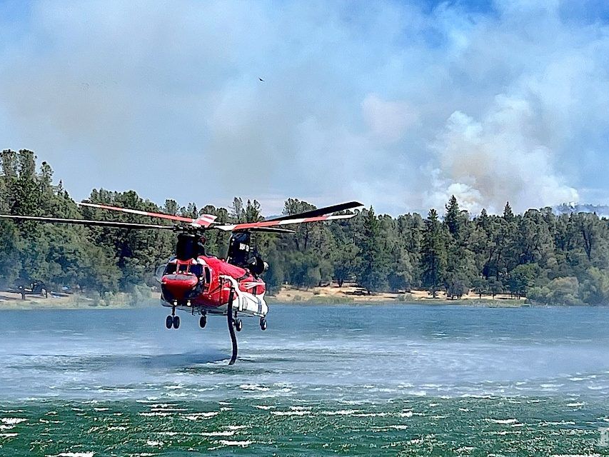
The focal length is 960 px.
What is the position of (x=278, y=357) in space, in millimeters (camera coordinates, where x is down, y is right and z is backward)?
(10365, -2065, -77493)

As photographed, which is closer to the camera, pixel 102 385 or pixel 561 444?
pixel 561 444

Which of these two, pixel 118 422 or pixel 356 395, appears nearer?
pixel 118 422

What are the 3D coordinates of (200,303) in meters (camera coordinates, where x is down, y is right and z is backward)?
(3.54, -4.91, -45.76)

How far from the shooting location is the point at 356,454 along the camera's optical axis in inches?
1497

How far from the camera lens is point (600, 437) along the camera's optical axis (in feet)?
135

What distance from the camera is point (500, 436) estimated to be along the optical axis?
41435 millimetres

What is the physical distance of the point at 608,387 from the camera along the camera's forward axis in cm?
5830

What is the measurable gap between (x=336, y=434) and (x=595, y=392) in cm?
2098

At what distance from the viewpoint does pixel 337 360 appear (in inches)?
2961

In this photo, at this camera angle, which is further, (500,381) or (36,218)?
(500,381)

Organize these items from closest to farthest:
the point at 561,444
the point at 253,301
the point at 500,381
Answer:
the point at 561,444 → the point at 253,301 → the point at 500,381

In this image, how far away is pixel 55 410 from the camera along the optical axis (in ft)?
155

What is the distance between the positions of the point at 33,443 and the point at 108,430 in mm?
3832

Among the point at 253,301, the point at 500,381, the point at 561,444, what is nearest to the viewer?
the point at 561,444

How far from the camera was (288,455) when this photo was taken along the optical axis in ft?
123

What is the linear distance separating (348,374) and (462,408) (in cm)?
1689

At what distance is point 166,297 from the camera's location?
142 feet

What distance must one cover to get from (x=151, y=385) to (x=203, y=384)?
3174 millimetres

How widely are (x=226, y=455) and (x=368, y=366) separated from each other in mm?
34339

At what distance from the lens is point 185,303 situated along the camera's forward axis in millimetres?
44209

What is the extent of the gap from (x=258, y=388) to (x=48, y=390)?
11929 millimetres

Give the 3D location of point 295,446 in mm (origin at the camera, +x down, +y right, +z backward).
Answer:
(8912, -379, -39358)
